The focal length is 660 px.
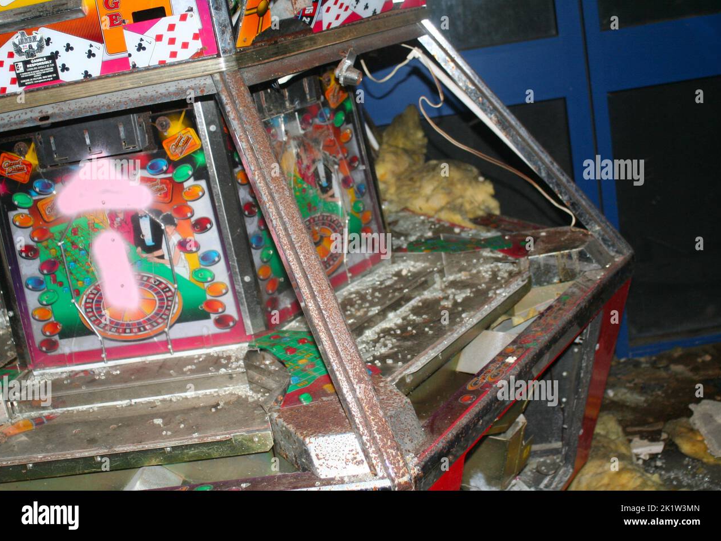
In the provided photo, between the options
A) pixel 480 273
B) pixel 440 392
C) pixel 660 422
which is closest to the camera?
pixel 440 392

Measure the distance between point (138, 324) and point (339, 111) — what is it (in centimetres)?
87

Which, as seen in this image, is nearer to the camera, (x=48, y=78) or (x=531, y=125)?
(x=48, y=78)

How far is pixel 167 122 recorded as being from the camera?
1.63 m

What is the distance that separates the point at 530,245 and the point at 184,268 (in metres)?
1.07

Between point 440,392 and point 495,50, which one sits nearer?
point 440,392

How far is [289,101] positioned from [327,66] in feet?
0.62

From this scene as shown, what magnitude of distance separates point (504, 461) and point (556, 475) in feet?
1.31

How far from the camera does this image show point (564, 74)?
2.77 m

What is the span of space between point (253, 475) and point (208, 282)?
508 mm

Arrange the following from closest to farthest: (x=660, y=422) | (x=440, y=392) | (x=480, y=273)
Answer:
1. (x=440, y=392)
2. (x=480, y=273)
3. (x=660, y=422)

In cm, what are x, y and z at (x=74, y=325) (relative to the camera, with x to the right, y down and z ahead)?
(-78, 15, 180)

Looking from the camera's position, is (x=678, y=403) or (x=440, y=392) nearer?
(x=440, y=392)

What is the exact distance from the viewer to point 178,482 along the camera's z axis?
1544mm

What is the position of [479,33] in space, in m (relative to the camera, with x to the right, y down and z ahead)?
(0.50, -1.00, 2.81)

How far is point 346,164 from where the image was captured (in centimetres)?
209

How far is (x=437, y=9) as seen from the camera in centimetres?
282

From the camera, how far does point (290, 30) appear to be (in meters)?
1.58

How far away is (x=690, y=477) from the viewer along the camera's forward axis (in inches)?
92.9

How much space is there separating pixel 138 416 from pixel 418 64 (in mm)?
1941

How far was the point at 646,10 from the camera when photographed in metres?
2.65

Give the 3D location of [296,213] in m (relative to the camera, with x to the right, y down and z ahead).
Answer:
(-0.13, -0.12, 1.37)

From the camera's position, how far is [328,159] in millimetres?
2020
